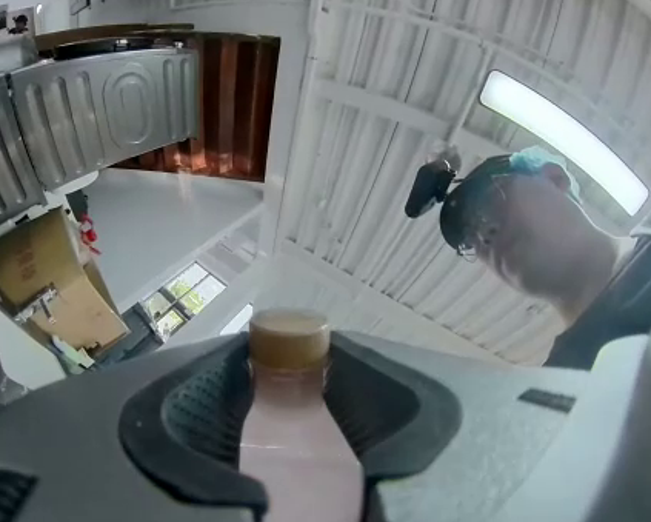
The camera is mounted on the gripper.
What depth does the camera see point (133, 33) at? -> 0.97 meters
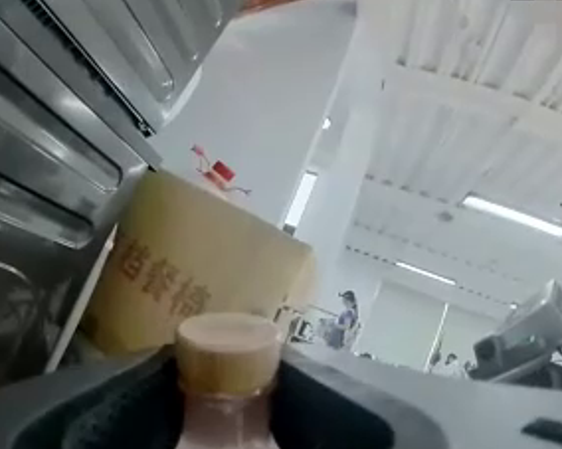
What depth does the camera see point (248, 161) at? -> 1.35 meters
